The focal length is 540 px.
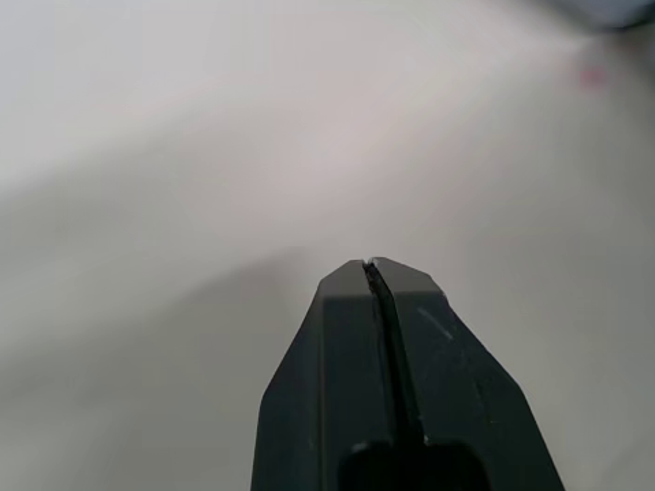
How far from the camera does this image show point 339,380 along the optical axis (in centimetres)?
6.2

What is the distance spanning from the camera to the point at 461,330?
0.233 ft

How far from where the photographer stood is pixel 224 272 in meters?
0.128

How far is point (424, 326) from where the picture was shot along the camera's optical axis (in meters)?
0.069

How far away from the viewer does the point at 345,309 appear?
7.2 cm

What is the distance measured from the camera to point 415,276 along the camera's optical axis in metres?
0.082

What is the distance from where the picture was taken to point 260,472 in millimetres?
60

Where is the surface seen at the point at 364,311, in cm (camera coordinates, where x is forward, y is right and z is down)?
(7.2, 0.5, 0.9)

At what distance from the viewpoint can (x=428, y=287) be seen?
0.252 feet

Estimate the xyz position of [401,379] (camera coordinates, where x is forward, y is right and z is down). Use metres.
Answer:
(0.063, 0.009, 0.016)

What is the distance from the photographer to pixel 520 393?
0.213 ft
